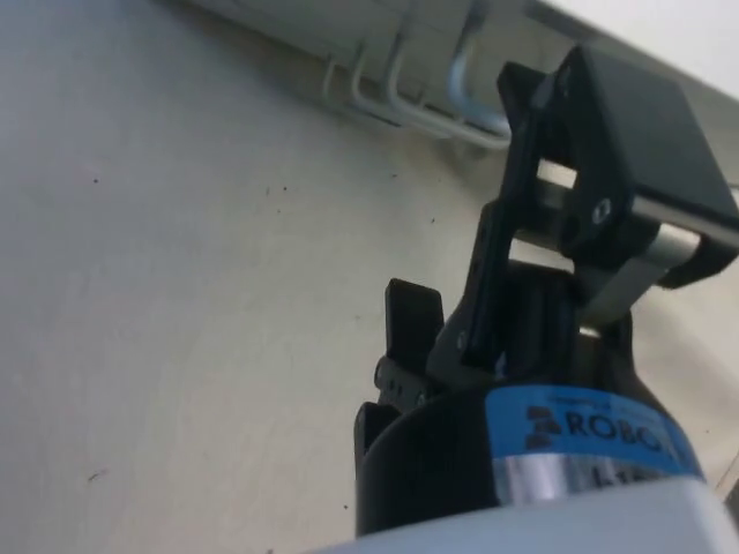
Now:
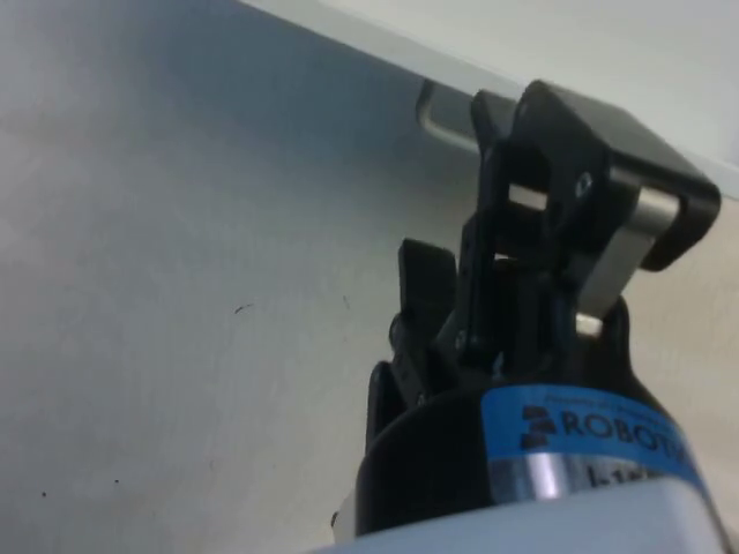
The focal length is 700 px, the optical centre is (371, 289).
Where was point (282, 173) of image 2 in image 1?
[131, 343]
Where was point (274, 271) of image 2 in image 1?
[129, 436]
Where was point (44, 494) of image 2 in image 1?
out of view
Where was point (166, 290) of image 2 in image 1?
[14, 466]
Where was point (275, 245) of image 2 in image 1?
[128, 411]
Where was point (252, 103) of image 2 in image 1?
[93, 278]
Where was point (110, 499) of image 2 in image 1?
out of view
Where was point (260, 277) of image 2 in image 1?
[114, 443]
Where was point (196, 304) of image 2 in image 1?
[48, 475]
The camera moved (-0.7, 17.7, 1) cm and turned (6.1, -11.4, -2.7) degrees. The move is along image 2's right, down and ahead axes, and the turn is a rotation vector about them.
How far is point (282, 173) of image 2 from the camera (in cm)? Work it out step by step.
Same point in image 1: (131, 343)
Lens distortion: small
Without the rotation = (131, 343) rotated by (-6.1, 11.4, 2.7) degrees = (273, 407)
Shift in y = 407 - 173 = 234 px
Pixels from centre = 407 - 289 = 118 px
Depth = (focal length * move down - pixels from centre * move ahead) / shift = (700 * 17.7 - 118 * 1) / 234 = (12390 - 118) / 234 = 12272 / 234 = 52.4 cm
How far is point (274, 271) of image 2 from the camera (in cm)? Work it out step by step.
Same point in image 1: (129, 436)
Lens distortion: small
Without the rotation = (129, 436) rotated by (-6.1, 11.4, 2.7) degrees = (264, 499)
Shift in y = 499 - 271 = 228 px
Pixels from centre = 499 - 289 = 210 px
Depth = (focal length * move down - pixels from centre * move ahead) / shift = (700 * 17.7 - 210 * 1) / 228 = (12390 - 210) / 228 = 12180 / 228 = 53.4 cm
